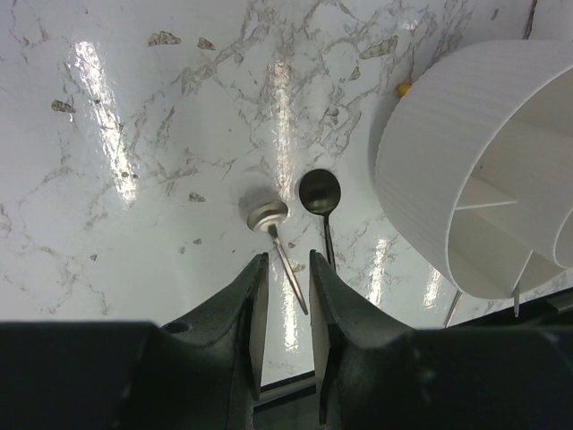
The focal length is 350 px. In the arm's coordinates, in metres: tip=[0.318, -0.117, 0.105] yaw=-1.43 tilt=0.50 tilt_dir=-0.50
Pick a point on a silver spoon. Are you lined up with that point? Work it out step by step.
Silver spoon: pixel (265, 219)
Going straight down, the gripper lands at: (243, 180)
Error right in the image ≈ 0.011 m
Error up in the image ≈ -0.025 m
Image right, in the arm's axes = (cos(yaw), sin(yaw)) = (cos(-1.43), sin(-1.43)) = (0.140, -0.990)
Image up, in the arm's axes = (-sin(yaw), cos(yaw)) = (0.990, 0.140)
Move = error right × image right + error up × image up = 0.011 × (0.140, -0.990) + (-0.025) × (0.990, 0.140) = (-0.023, -0.014) m
New position = tip + move = (0.318, -0.117) + (-0.023, -0.014) = (0.295, -0.131) m
Distance to move = √((-0.023)² + (-0.014)²) = 0.027 m
Lined up (within 0.02 m)? 0.027 ≥ 0.02, so no
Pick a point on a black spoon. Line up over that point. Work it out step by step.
Black spoon: pixel (319, 188)
Going straight down, the gripper lands at: (243, 180)
Error right in the image ≈ 0.051 m
Error up in the image ≈ -0.011 m
Image right, in the arm's axes = (cos(yaw), sin(yaw)) = (cos(-1.43), sin(-1.43)) = (0.140, -0.990)
Image up, in the arm's axes = (-sin(yaw), cos(yaw)) = (0.990, 0.140)
Move = error right × image right + error up × image up = 0.051 × (0.140, -0.990) + (-0.011) × (0.990, 0.140) = (-0.004, -0.052) m
New position = tip + move = (0.318, -0.117) + (-0.004, -0.052) = (0.314, -0.169) m
Distance to move = √((-0.004)² + (-0.052)²) = 0.052 m
Lined up before the move (within 0.02 m)? 0.052 ≥ 0.02, so no
